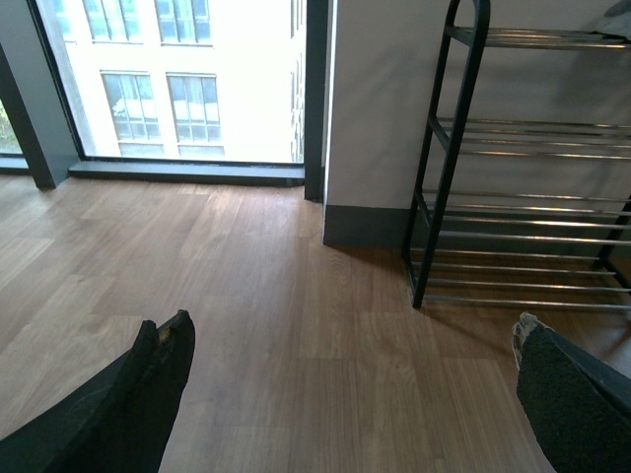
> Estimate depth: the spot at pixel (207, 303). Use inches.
It's 32.7 in away.
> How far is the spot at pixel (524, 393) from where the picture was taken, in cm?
Depth: 9.3 cm.
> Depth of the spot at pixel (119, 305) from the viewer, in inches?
It's about 32.5 in away.
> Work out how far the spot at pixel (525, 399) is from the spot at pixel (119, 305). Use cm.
Looks like 87.1 cm.
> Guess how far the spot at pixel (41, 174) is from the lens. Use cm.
The depth is 128.5 cm.
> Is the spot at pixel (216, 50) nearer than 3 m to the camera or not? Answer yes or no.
Yes.
